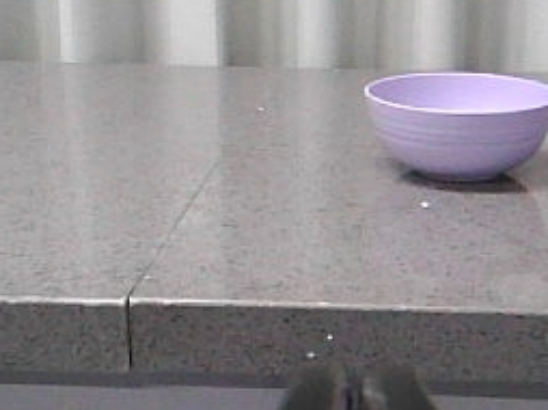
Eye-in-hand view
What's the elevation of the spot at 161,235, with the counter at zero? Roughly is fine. approx. 0 cm
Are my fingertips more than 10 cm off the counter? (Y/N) Y
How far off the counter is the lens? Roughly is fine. approx. 22 cm
